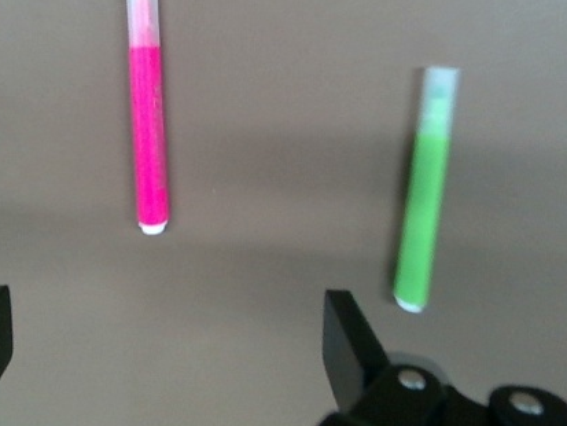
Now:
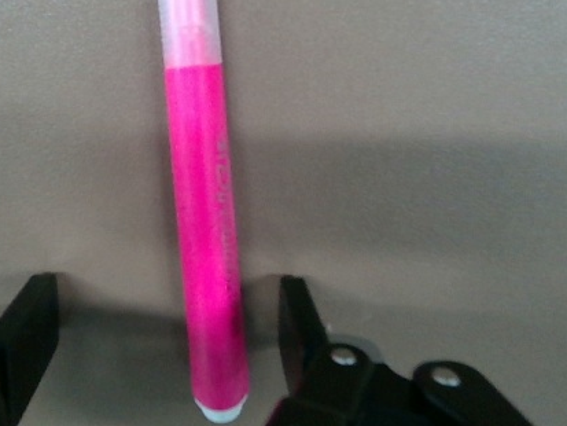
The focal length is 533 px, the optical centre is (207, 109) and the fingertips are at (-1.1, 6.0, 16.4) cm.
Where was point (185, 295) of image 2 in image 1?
[136, 163]
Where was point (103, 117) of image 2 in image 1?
[82, 80]
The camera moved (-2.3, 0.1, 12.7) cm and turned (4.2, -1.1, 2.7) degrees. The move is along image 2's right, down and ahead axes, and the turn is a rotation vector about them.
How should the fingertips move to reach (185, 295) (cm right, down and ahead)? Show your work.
Match in image 1: (136, 163)
Lens distortion: small
Without the rotation = (136, 163) rotated by (-4.2, 1.1, -2.7) degrees = (149, 206)
Parallax in y = 206 − 295 = -89 px
Pixels from centre = 206 − 109 = 97 px
Depth = (focal length × move down − pixels from centre × move ahead) ÷ parallax = (533 × 0.1 − 97 × 12.7) ÷ (-89) = (53.3 − 1231.9) ÷ (-89) = -1178.6 ÷ (-89) = 13.2 cm
Right of the camera = (x − centre x) × depth ÷ focal length = (185 − 207) × 13.2 ÷ 533 = -0.5 cm
Down from the camera = (y − centre y) × depth ÷ focal length = (295 − 109) × 13.2 ÷ 533 = 4.6 cm
Offset = (right, down, depth) − fingertips = (-0.5, 4.6, 13.2) − (-1.1, 6.0, 16.4) = (0.6, -1.4, -3.2) cm
Between the fingers? maybe
